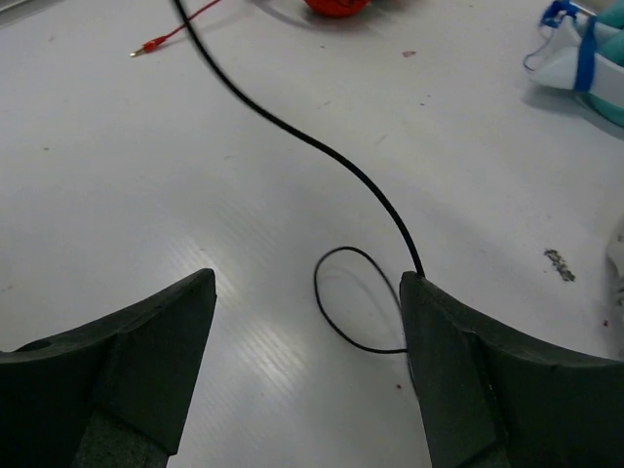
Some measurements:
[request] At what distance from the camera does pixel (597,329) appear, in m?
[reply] 0.266 m
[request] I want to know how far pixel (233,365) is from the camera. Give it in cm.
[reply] 24.6 cm
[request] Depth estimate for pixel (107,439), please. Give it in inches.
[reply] 3.0 in
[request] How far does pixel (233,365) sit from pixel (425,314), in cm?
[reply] 17.0 cm
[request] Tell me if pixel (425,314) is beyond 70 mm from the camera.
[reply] yes
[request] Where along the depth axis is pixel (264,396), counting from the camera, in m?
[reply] 0.238 m
